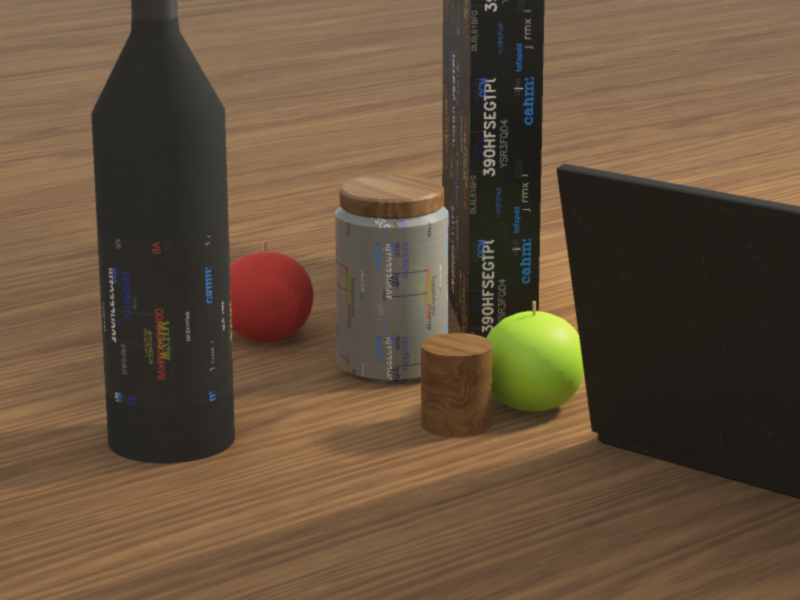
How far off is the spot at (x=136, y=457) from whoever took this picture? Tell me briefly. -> 4.4 feet from the camera.
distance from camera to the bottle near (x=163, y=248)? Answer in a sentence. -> I'd say 4.3 feet.
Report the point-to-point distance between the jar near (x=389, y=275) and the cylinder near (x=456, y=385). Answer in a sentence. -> My estimate is 0.4 feet.
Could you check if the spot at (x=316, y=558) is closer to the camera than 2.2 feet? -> no
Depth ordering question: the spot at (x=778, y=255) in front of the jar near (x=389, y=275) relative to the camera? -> yes
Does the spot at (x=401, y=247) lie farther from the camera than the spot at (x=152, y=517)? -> yes
